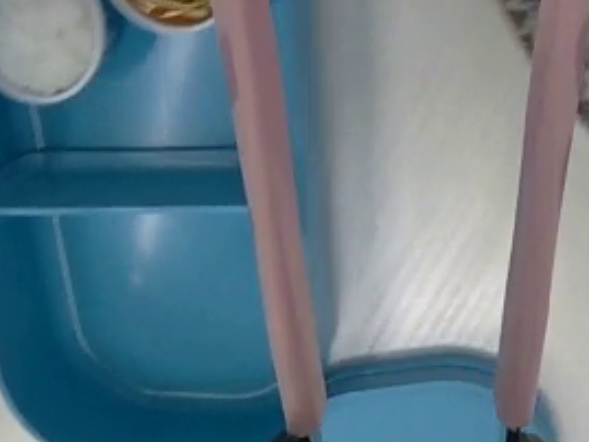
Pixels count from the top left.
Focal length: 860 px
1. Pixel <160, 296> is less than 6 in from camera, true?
no
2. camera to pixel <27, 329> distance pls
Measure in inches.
11.5 in
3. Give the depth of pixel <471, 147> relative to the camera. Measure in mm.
266 mm
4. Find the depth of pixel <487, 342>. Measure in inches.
11.2 in
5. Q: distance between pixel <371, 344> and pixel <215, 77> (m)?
0.100 m
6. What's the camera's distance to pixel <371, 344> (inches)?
11.5 in
